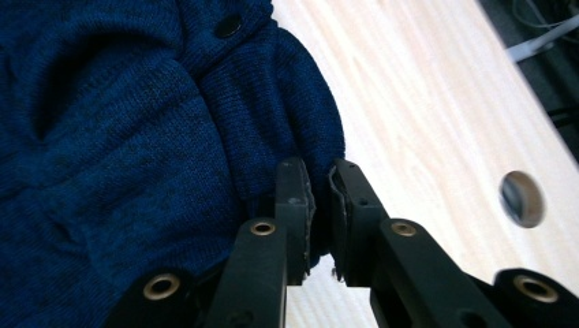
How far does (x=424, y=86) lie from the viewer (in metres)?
0.254

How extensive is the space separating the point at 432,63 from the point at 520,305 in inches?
10.09

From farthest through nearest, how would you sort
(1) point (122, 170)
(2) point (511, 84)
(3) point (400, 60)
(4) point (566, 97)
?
(4) point (566, 97)
(2) point (511, 84)
(3) point (400, 60)
(1) point (122, 170)

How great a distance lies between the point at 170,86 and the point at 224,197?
3.8 centimetres

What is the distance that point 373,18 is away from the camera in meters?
0.256

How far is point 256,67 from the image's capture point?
3.63 inches

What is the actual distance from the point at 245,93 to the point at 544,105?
1.634 m

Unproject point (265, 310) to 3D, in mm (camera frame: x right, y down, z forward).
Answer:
(-4, 24, 49)

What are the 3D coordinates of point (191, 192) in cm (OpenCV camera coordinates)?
(-3.0, 0.9, 9.2)

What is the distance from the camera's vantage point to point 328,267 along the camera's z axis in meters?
0.195

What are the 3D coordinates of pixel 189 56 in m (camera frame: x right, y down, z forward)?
(-0.032, -0.034, 0.095)

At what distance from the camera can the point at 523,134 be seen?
0.904 ft

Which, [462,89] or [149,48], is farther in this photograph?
[462,89]

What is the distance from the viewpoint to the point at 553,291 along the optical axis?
0.054m

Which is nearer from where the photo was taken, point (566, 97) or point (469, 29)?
point (469, 29)

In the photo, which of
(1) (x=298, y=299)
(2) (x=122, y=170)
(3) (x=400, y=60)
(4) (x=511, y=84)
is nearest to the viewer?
(2) (x=122, y=170)

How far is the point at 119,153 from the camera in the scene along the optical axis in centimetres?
9.3

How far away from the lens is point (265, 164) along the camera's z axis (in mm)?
95

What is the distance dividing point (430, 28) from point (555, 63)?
156.8cm

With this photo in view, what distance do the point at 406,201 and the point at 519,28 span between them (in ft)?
5.244

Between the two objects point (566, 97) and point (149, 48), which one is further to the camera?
point (566, 97)

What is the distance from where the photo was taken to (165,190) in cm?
9.4

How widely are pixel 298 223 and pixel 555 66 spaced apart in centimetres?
181.7
